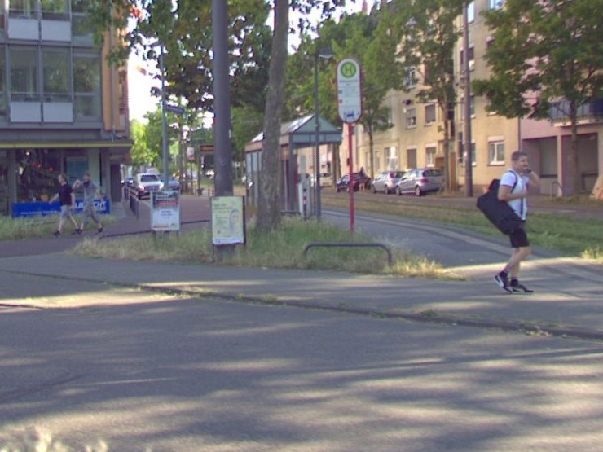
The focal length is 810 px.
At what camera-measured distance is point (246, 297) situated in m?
10.3

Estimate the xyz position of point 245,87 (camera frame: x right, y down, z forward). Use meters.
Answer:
(-2.66, -6.27, 38.05)

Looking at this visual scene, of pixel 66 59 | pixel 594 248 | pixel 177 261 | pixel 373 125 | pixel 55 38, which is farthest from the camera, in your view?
pixel 373 125

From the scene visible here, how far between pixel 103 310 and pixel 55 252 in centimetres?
831

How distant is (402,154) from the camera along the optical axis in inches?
2439

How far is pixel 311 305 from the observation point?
9736mm

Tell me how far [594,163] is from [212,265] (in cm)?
3636

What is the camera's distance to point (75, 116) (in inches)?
1088

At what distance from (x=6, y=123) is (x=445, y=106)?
35.1 meters

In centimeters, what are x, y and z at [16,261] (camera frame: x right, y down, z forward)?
(-568, 71, 1559)

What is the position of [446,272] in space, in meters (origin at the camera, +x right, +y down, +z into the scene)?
(2.09, 0.67, 12.97)

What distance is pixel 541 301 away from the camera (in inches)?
392

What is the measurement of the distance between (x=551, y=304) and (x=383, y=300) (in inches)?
69.4

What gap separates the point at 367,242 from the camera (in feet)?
53.6

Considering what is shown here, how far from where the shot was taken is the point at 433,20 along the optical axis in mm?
55463

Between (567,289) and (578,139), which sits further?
(578,139)

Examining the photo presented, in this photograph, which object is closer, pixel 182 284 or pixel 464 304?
pixel 464 304

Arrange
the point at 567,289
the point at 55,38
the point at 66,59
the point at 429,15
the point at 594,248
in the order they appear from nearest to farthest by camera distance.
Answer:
the point at 567,289
the point at 594,248
the point at 55,38
the point at 66,59
the point at 429,15

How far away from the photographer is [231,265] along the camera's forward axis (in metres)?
14.4

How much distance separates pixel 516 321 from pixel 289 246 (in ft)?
25.7

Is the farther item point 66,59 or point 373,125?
point 373,125

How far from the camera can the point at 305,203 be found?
23211mm

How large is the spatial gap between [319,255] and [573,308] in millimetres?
5793
